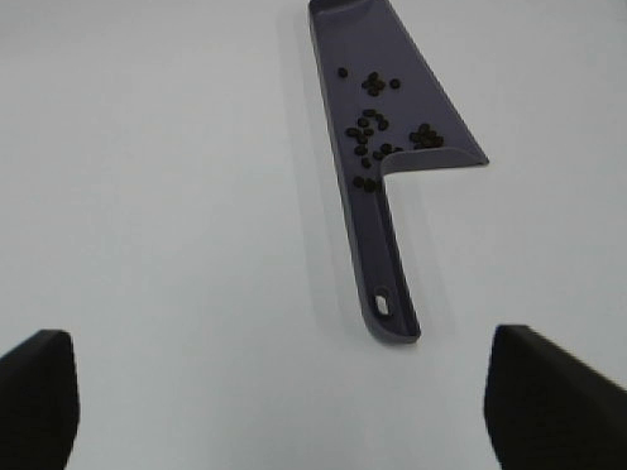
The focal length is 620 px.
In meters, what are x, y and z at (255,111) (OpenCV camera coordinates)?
(-0.046, -0.098, 0.492)

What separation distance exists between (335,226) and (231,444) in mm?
160

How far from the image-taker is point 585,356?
0.39 m

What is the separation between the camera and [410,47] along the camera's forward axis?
0.53 m

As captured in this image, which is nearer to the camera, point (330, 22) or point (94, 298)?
point (94, 298)

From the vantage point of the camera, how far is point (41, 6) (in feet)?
1.81

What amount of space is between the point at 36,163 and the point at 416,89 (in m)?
0.30

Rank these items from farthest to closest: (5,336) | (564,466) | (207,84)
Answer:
1. (207,84)
2. (5,336)
3. (564,466)

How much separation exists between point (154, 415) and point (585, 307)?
0.27m

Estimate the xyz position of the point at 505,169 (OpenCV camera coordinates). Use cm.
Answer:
(14.1, -4.8, 46.9)

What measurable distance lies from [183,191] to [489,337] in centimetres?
22.8

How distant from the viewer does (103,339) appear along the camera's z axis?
1.243 ft

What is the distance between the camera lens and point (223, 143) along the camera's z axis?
47.2 cm

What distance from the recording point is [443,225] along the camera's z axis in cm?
43.6

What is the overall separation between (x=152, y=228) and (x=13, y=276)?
0.09 m

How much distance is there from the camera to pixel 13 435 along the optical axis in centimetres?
9.3

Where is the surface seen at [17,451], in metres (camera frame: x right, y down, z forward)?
(-0.045, 0.033, 0.094)

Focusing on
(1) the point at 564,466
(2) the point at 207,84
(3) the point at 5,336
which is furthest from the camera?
(2) the point at 207,84

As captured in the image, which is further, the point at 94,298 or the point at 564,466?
the point at 94,298

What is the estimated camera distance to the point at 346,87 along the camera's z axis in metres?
0.51

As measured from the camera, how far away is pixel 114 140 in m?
0.47

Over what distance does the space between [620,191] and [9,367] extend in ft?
1.49

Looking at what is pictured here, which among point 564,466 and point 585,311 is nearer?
point 564,466
